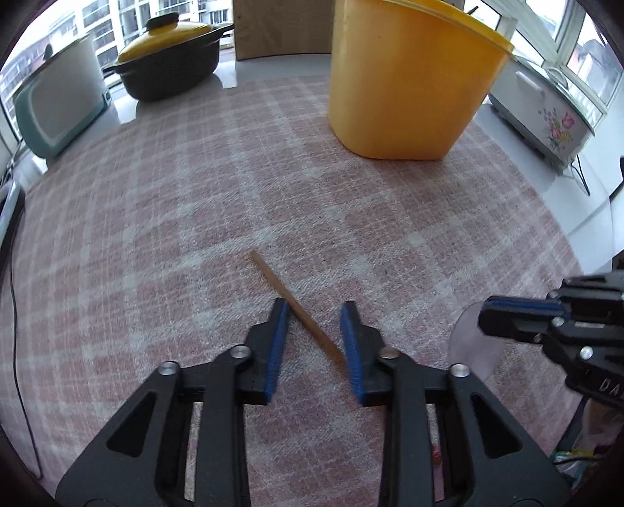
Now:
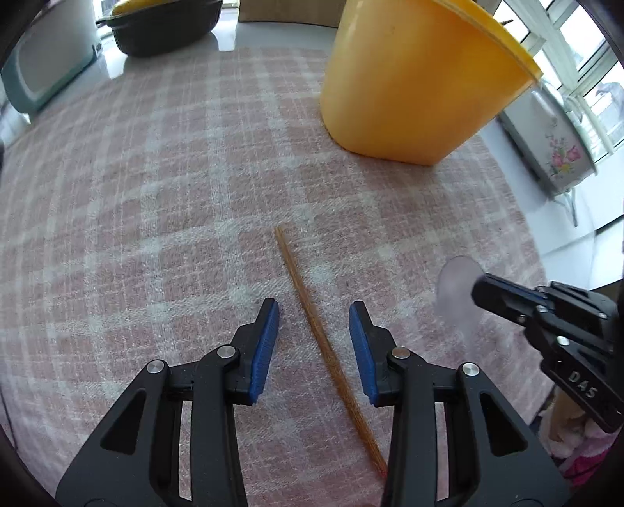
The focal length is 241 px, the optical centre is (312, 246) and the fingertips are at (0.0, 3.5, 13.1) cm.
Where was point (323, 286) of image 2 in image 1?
[363, 276]
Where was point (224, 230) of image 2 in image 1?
[263, 237]
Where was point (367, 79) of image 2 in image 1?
[367, 89]
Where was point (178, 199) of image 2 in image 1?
[214, 216]
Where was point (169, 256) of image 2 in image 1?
[211, 267]
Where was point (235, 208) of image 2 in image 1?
[271, 217]
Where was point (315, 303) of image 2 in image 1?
[359, 292]
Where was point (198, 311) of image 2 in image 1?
[246, 314]
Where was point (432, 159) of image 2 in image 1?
[440, 153]
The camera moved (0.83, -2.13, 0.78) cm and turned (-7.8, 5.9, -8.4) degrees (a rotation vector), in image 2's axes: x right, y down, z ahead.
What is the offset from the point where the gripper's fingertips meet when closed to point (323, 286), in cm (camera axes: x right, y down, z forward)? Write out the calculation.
In image 1: (363, 276)
Lens distortion: small
Corrected for the turn = (363, 276) rotated by (7.8, -5.9, 8.4) degrees = (335, 248)
Disparity in y = 248 - 286 = -38 px
Pixels from centre = 248 - 246 = 2 px
Depth = (focal length * move down - pixels from centre * move ahead) / disparity = (241 * (-2.13) - 2 * 0.78) / (-38) = (-513.33 - 1.56) / (-38) = -514.89 / (-38) = 13.5 cm
Right of the camera = (x - centre x) * depth / focal length = (323 - 312) * 13.5 / 241 = 0.6 cm
Down from the camera = (y - centre y) * depth / focal length = (286 - 246) * 13.5 / 241 = 2.2 cm
Offset = (right, down, depth) - fingertips = (0.6, 2.2, 13.5) - (0.0, 3.5, 13.1) = (0.6, -1.3, 0.4) cm
Between the fingers? maybe
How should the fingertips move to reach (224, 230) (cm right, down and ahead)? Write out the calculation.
In image 1: (263, 237)
Lens distortion: small
Corrected for the turn = (263, 237) rotated by (7.8, -5.9, 8.4) degrees = (240, 194)
Disparity in y = 194 - 230 = -36 px
Pixels from centre = 194 - 246 = -52 px
Depth = (focal length * move down - pixels from centre * move ahead) / disparity = (241 * (-2.13) - (-52) * 0.78) / (-36) = (-513.33 - (-40.56)) / (-36) = -472.77 / (-36) = 13.1 cm
Right of the camera: about -5.0 cm
Down from the camera: about -0.9 cm
Offset = (right, down, depth) - fingertips = (-5.0, -0.9, 13.1) - (0.0, 3.5, 13.1) = (-5.0, -4.4, 0.0) cm
Between the fingers? no
